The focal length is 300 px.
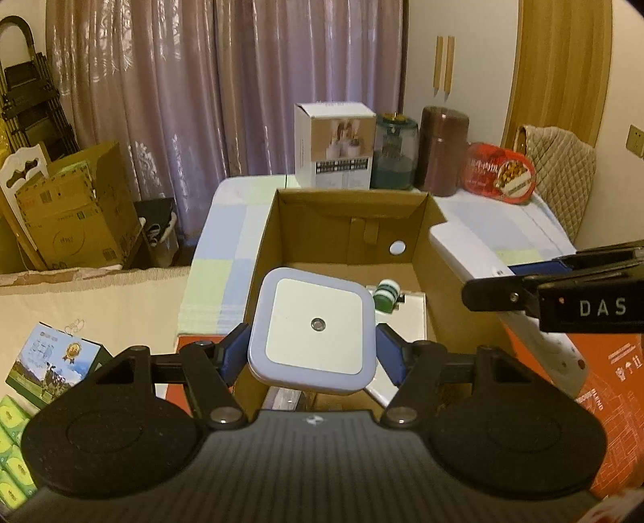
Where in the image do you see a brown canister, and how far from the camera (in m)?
(442, 151), 0.583 m

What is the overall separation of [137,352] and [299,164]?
578mm

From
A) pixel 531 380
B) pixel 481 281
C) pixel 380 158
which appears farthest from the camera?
pixel 380 158

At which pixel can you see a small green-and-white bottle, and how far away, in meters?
[386, 296], 0.373 meters

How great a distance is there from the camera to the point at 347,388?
127 mm

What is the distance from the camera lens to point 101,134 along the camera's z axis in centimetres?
122.5

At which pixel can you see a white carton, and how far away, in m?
[332,145], 0.533 m

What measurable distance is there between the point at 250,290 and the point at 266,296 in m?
0.10

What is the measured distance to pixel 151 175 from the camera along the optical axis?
57.69 inches

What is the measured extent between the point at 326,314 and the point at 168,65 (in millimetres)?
1505

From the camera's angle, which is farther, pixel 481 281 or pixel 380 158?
pixel 380 158

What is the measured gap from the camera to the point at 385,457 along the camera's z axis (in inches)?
1.84

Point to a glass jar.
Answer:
(395,151)

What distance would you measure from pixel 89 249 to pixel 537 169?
147.3 centimetres

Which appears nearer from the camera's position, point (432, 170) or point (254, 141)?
point (432, 170)

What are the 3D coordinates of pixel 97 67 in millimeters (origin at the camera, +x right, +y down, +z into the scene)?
(-1110, -960, 998)

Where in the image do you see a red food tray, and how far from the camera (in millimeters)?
(500, 170), 607 millimeters

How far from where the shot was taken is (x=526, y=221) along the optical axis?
0.57m

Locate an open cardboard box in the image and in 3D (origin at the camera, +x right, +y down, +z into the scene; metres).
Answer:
(346, 208), at (0.042, -0.063, 0.400)

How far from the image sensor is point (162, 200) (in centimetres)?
150.9

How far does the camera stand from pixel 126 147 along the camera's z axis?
1.31 m

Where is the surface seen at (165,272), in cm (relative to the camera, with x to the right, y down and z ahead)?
(-45.8, 5.2, 84.3)

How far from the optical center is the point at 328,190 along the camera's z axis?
38.9 centimetres
